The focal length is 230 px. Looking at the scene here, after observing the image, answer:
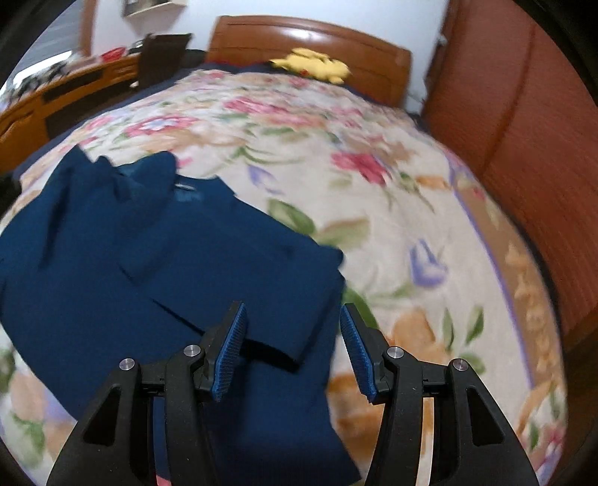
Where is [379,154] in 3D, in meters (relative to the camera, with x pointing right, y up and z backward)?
(0.220, 0.238, -0.521)

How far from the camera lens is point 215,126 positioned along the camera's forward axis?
1.630ft

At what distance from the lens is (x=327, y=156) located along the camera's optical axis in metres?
0.451

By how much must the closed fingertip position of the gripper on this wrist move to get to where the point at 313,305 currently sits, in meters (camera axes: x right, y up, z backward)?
(0.015, -0.007, -0.041)

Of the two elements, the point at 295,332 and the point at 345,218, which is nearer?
the point at 295,332

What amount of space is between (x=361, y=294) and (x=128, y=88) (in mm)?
1912

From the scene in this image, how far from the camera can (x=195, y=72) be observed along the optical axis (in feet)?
3.488

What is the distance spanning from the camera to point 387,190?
397 mm

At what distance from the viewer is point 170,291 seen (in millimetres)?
167

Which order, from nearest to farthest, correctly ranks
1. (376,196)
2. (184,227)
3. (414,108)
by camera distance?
(184,227)
(376,196)
(414,108)

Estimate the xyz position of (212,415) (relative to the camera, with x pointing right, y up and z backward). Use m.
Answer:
(-0.054, -0.113, -0.118)

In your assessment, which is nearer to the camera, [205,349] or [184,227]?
[205,349]

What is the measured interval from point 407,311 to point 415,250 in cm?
11.1

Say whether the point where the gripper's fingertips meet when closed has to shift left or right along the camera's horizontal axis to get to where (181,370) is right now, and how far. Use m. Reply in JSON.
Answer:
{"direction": "left", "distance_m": 0.038}

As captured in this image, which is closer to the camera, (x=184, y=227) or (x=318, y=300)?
(x=318, y=300)

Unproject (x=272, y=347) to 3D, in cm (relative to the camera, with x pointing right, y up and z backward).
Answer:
(-1.3, -6.4, -13.9)

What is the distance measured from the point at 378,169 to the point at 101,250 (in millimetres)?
497

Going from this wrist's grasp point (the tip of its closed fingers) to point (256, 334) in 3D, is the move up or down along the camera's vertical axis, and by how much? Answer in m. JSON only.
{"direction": "down", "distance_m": 0.020}

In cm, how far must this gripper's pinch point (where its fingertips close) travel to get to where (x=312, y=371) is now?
6.8

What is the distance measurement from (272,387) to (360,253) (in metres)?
0.186

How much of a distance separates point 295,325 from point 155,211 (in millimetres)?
184

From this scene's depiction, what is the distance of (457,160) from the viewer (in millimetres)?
498

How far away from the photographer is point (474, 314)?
0.755 feet

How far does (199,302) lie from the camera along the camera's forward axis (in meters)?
0.164

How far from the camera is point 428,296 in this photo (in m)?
0.246

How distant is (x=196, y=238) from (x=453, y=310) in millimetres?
310

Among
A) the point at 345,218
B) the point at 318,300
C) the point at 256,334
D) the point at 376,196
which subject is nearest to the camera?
the point at 256,334
